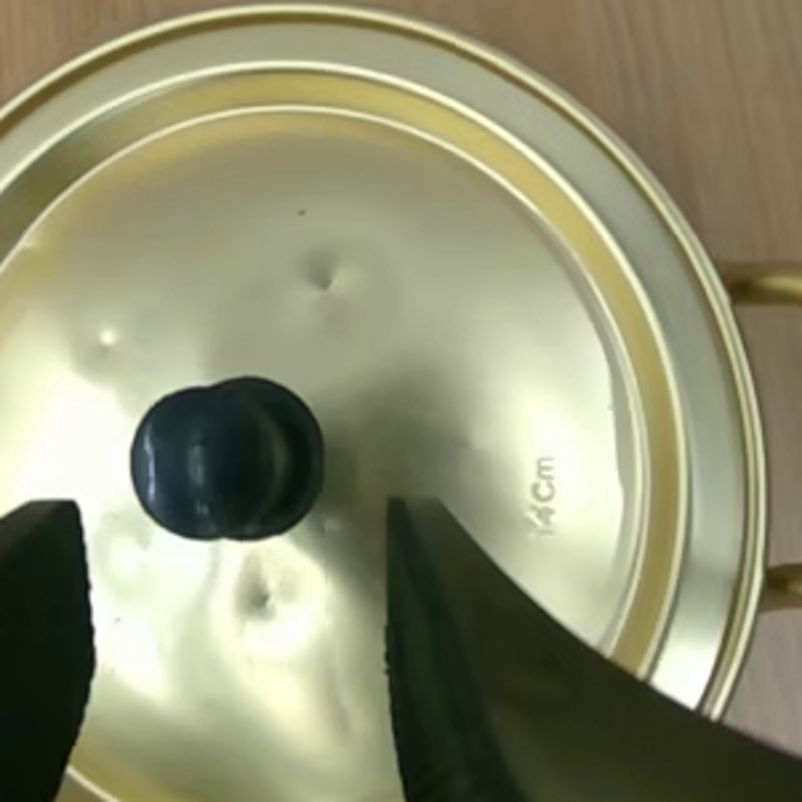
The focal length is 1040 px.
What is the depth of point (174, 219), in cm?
19.4
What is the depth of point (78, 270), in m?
0.197
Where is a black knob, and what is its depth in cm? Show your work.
Position in the image: (225, 451)
Edges: (226, 382), (226, 536)
Apparent span = 536 − 382 = 154 px
Physical span ≈ 2.4 cm
Depth = focal length × physical span / apparent span = 1040 × 2.4 / 154 = 16.2 cm
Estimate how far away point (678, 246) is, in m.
0.170
